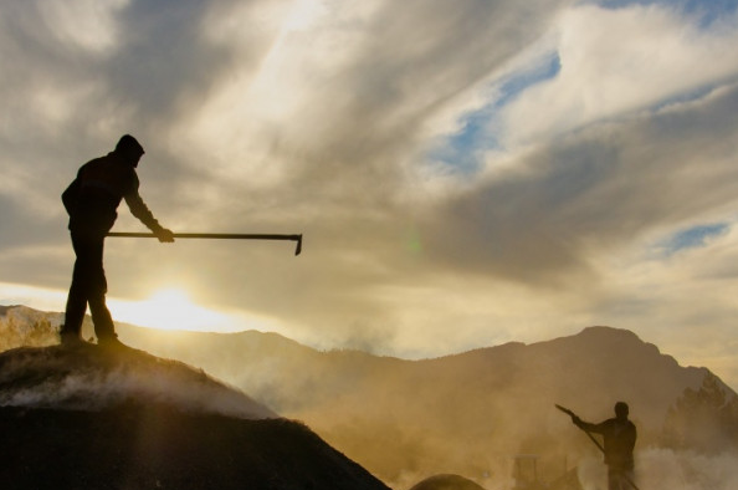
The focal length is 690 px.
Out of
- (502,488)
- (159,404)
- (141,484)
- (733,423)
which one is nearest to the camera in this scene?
(141,484)

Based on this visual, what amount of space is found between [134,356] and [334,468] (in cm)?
303

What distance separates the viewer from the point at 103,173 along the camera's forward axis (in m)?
8.52

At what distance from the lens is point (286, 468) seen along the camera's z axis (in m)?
8.25

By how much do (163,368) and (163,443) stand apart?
135cm

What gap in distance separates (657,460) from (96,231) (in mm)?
29605

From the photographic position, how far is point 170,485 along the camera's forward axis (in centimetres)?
683

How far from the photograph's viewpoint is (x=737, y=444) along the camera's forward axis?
6780cm

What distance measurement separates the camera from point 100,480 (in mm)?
6544

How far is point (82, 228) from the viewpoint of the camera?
8.34m

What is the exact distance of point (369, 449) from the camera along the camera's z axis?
70167 millimetres

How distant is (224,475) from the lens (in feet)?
24.1

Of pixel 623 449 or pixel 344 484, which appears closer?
pixel 344 484

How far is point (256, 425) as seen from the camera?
8.63 m

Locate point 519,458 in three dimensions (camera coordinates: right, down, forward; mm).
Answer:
(11943, 17046, 55650)

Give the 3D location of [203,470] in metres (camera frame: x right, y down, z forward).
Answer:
(-1.79, 2.43, 7.24)

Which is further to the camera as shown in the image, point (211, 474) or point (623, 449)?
point (623, 449)

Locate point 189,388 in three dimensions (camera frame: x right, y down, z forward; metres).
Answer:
(-2.25, 1.79, 8.42)

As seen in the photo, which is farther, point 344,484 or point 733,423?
point 733,423

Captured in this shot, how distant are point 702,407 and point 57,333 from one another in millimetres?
85758

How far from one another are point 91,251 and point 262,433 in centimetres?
313

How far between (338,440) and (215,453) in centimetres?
6468

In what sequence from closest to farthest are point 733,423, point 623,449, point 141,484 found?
point 141,484
point 623,449
point 733,423
